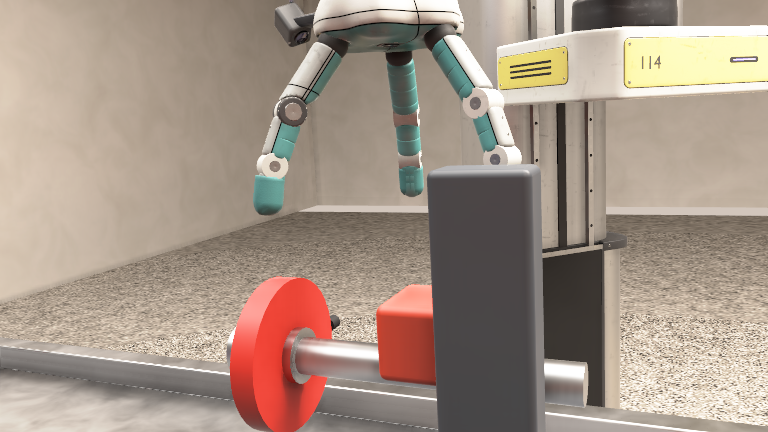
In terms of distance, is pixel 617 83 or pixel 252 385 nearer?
pixel 252 385

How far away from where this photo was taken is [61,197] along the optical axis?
4992 millimetres

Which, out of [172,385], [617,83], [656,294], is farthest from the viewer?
[656,294]

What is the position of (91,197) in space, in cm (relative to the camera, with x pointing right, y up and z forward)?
(-227.3, 14.4, 524.9)

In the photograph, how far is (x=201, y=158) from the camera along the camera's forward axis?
21.222 ft

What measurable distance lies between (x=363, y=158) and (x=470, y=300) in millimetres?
7955

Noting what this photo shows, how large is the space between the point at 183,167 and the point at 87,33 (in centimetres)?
147.4

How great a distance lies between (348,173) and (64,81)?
3.886 meters

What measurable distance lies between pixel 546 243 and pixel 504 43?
337 mm

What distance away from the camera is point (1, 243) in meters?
4.549

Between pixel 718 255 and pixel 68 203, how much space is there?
15.593ft

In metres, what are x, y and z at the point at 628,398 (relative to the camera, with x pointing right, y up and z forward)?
(0.940, -0.702, 2.599)

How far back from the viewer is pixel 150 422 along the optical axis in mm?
696

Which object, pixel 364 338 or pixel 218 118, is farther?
pixel 218 118

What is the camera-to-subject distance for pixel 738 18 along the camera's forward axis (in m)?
6.459

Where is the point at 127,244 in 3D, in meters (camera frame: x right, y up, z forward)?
(-2.127, -0.236, 5.601)

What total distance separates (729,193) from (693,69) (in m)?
6.589

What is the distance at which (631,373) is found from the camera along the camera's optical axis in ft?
9.291

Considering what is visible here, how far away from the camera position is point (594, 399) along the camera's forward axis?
1.201 metres

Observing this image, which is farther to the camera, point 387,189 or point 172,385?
point 387,189

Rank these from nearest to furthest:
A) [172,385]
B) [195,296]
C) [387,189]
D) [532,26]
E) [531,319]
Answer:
[531,319] → [172,385] → [532,26] → [195,296] → [387,189]

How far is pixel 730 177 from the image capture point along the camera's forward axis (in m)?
6.708

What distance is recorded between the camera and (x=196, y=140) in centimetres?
639.8
